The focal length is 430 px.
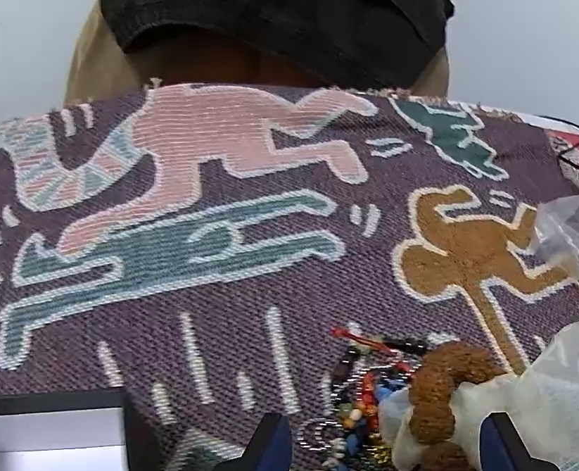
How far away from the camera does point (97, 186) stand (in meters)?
0.30

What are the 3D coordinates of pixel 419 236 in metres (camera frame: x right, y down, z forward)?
(0.090, 0.000, 0.293)

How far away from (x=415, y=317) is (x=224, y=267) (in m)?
0.12

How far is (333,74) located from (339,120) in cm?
17.3

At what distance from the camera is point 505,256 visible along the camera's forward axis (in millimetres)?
290

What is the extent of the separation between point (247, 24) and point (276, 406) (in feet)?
1.51

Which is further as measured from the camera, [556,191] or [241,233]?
[556,191]

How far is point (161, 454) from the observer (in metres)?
0.17

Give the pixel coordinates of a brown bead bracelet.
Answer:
(440, 404)

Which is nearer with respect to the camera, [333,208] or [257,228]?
[257,228]

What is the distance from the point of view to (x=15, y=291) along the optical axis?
227 millimetres

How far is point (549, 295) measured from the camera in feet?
0.89

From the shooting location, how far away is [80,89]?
470mm

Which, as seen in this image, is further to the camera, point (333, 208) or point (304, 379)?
point (333, 208)

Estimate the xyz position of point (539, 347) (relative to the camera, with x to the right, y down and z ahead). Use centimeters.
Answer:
(15.8, 6.9, 23.6)

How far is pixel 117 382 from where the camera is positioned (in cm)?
19.7

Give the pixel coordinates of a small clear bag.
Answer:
[563,411]

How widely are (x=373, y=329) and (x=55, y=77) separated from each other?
1600 mm

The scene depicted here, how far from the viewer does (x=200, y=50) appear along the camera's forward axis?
52.0 centimetres
